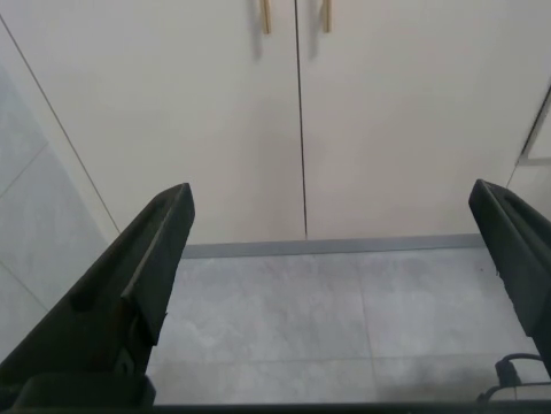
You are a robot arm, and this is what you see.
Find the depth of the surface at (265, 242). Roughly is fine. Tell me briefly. The camera is separated from the surface at (265, 242) by 95 cm.
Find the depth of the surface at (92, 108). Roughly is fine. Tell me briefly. The camera is separated from the surface at (92, 108) by 64 cm.
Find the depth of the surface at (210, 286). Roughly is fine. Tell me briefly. The camera is separated from the surface at (210, 286) by 94 cm.
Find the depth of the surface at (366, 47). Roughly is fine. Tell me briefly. The camera is separated from the surface at (366, 47) by 56 cm.
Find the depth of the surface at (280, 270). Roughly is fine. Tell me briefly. The camera is separated from the surface at (280, 270) by 96 cm.
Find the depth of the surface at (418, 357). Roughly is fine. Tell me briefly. The camera is separated from the surface at (418, 357) by 77 cm.
